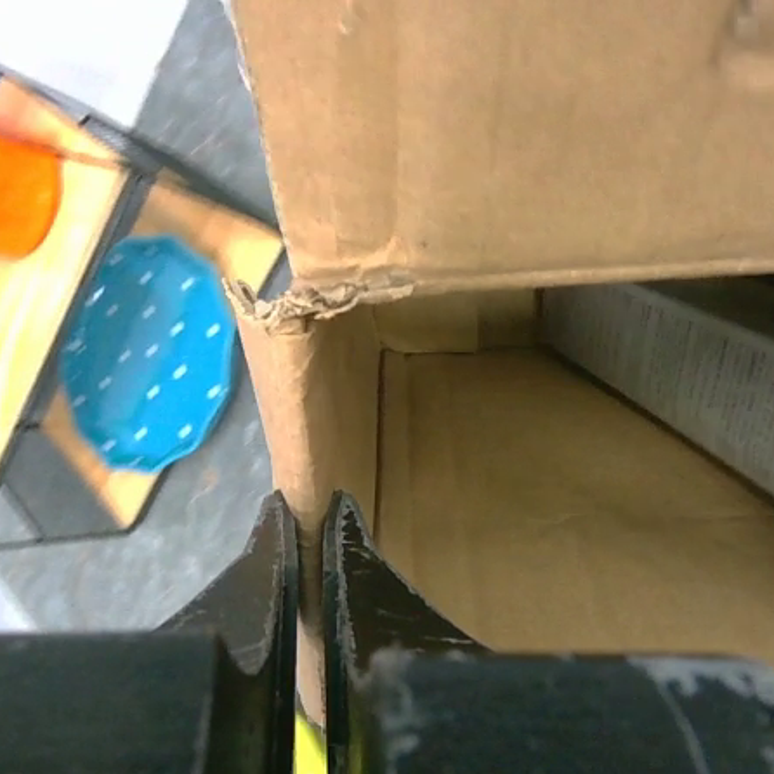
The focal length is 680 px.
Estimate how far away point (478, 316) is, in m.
0.290
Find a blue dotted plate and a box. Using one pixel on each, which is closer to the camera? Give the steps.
Blue dotted plate: pixel (146, 356), depth ~ 57.5 cm
Box: pixel (465, 151), depth ~ 8.2 cm
Depths: 8.2 < 57.5
Closer to the camera: box
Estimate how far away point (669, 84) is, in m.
0.075
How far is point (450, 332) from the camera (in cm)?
30.5
